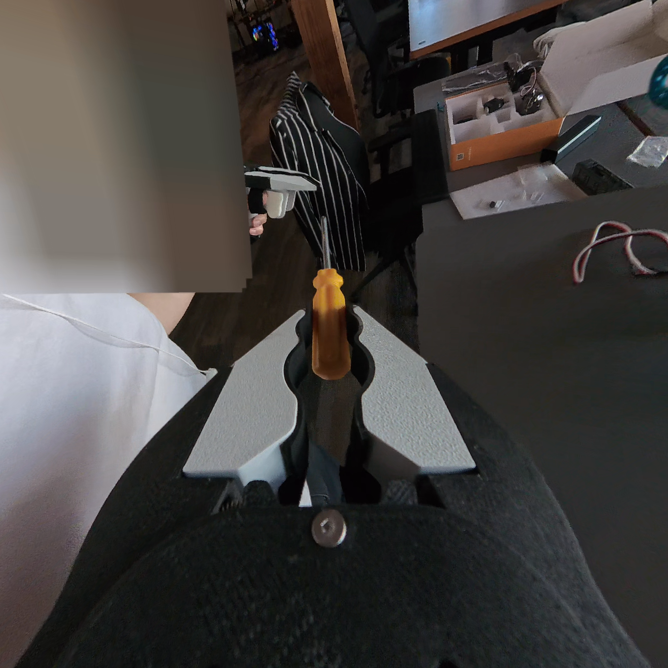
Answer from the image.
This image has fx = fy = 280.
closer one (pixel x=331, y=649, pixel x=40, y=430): Pixel x=331, y=649.
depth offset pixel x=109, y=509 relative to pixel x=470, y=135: -890mm.
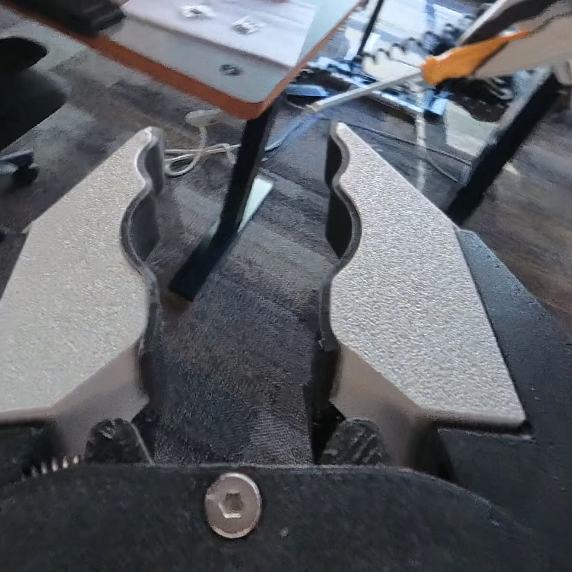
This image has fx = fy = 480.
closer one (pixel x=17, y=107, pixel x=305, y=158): Pixel x=17, y=107.
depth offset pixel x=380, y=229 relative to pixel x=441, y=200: -1686mm.
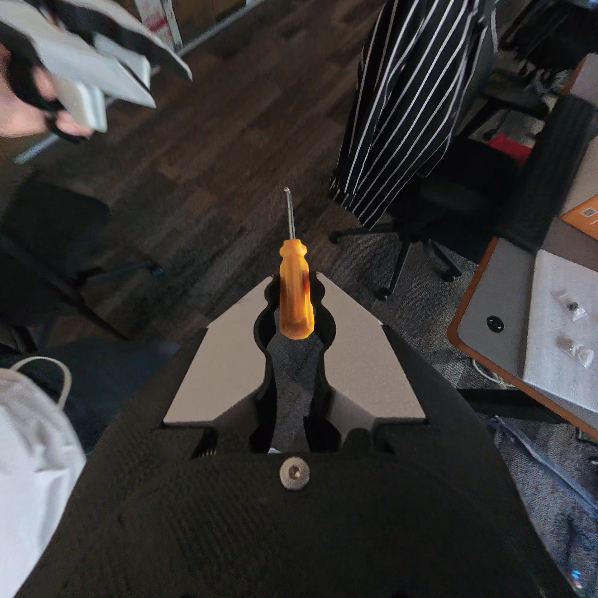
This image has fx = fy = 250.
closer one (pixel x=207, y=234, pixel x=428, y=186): Pixel x=428, y=186.
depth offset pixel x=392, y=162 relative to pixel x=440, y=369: -413mm.
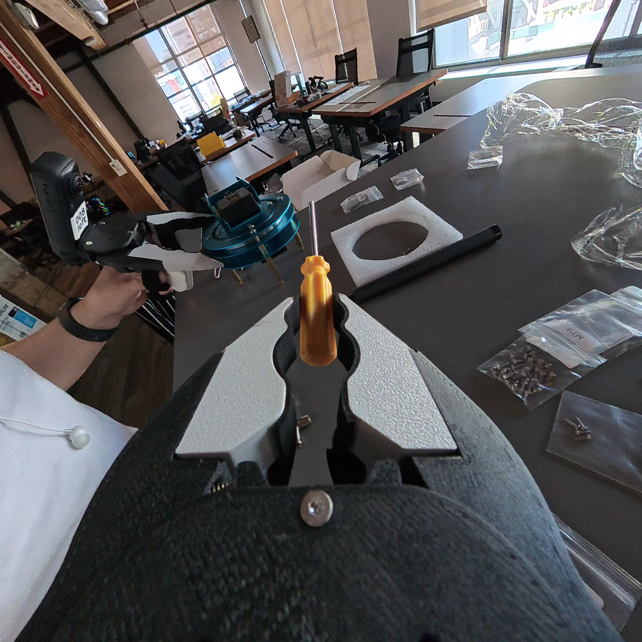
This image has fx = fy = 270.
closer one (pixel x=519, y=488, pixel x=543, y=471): Pixel x=519, y=488.
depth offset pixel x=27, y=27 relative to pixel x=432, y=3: -1285mm.
